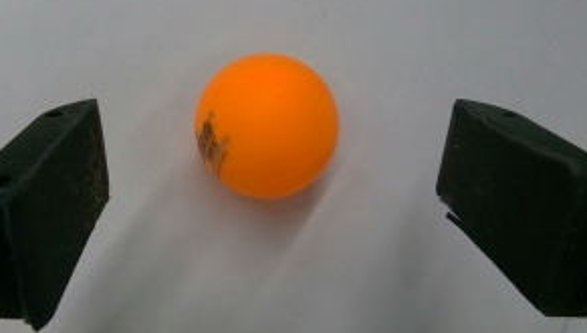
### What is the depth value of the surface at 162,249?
0.123 m or so.

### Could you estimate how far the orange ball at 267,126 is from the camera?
Roughly 0.105 m from the viewpoint.

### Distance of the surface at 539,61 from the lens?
It's about 0.179 m away.

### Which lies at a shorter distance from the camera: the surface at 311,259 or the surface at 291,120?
I'd say the surface at 291,120.

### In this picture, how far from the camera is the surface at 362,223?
Its depth is about 0.139 m.

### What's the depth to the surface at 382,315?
Depth: 0.130 m.

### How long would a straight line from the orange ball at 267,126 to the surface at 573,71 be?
Roughly 0.140 m.

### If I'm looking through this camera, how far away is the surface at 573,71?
That's 0.181 m.

